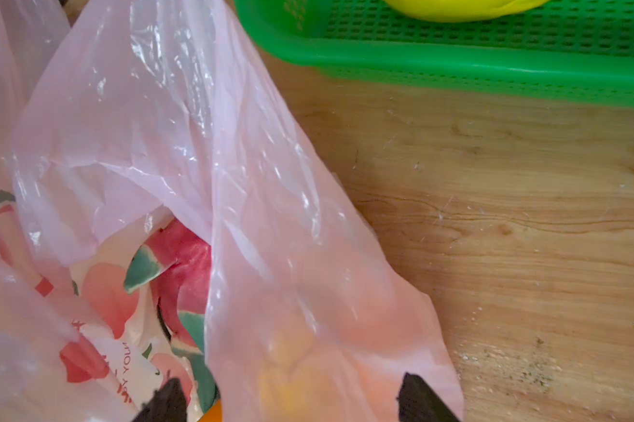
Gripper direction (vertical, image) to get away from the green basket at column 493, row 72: down.
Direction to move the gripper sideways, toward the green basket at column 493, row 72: right.
